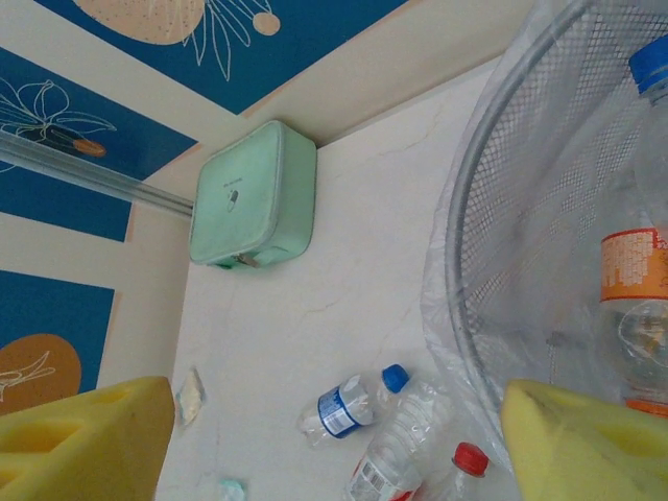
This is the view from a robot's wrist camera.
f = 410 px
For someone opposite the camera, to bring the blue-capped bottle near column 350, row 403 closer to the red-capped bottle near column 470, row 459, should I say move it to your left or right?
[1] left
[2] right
[1]
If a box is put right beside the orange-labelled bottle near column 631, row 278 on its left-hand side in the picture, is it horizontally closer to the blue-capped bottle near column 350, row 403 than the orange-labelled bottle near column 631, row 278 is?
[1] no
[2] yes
[2]
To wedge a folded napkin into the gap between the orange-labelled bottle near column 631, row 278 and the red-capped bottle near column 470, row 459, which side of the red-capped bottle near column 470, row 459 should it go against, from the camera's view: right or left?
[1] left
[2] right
[2]
